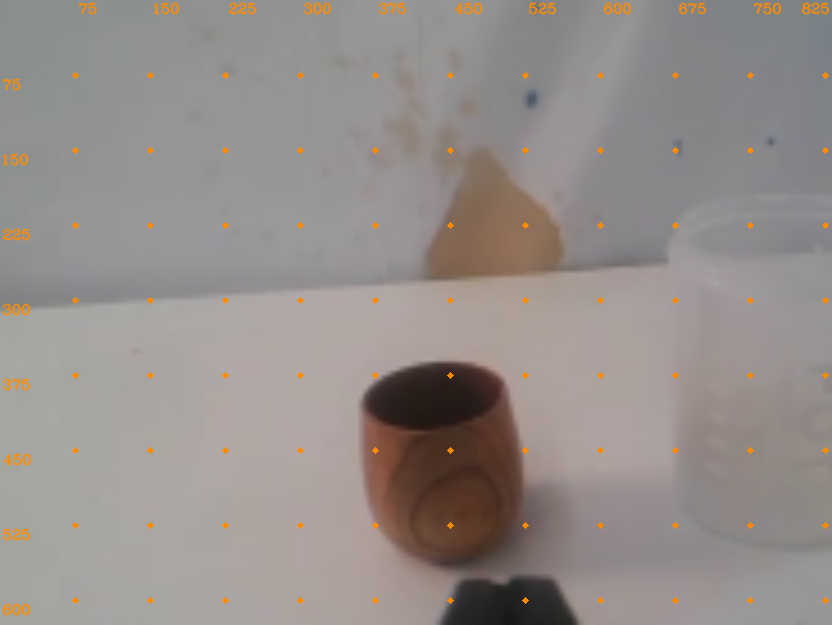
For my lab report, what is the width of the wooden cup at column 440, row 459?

The wooden cup at column 440, row 459: about 6.9 cm.

